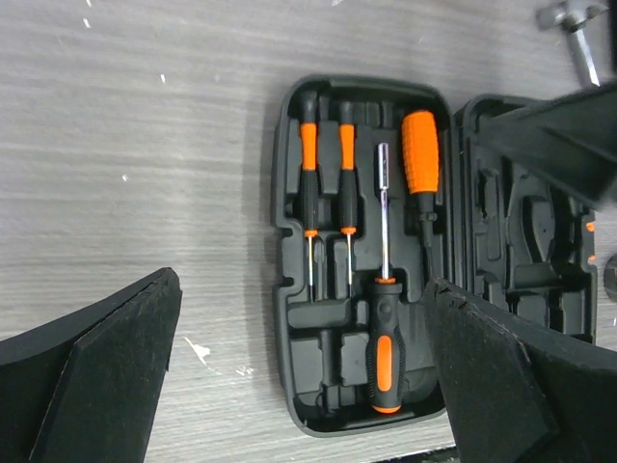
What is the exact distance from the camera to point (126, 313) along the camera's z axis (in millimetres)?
104

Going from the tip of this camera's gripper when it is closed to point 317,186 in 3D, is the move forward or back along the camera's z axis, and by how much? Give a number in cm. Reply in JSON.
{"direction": "forward", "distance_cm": 14.5}

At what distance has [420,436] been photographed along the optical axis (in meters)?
0.348

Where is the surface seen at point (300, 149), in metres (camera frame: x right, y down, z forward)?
(-0.006, -0.057, 0.290)

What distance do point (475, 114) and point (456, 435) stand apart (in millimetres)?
301

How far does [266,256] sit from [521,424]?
0.775 ft

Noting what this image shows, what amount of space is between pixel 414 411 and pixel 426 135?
0.209 meters

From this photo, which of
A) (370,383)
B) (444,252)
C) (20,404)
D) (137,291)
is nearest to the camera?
(20,404)

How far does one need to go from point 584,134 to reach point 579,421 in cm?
19.3

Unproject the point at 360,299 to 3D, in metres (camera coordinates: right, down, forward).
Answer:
(0.038, 0.050, 0.305)

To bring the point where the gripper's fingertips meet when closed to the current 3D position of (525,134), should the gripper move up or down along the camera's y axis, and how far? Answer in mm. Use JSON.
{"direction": "up", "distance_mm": 72}

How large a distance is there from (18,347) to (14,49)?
0.832ft

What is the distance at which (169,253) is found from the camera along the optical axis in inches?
11.09

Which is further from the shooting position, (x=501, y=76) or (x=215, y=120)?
(x=501, y=76)

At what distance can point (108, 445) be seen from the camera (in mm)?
95

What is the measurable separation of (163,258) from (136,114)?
3.83 inches

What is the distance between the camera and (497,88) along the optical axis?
1.259 ft

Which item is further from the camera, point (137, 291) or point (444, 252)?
point (444, 252)

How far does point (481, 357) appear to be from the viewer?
0.098 meters

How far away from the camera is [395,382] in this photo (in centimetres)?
30.0

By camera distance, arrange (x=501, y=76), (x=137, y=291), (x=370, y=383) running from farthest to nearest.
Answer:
(x=501, y=76) > (x=370, y=383) > (x=137, y=291)

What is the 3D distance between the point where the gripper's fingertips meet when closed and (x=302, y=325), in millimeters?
148

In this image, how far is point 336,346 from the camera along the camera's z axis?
0.297m

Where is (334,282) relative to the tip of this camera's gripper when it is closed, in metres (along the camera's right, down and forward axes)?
(0.021, 0.017, 0.146)

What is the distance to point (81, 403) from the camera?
83 mm

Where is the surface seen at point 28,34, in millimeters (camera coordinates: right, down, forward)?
(-173, -122, 256)
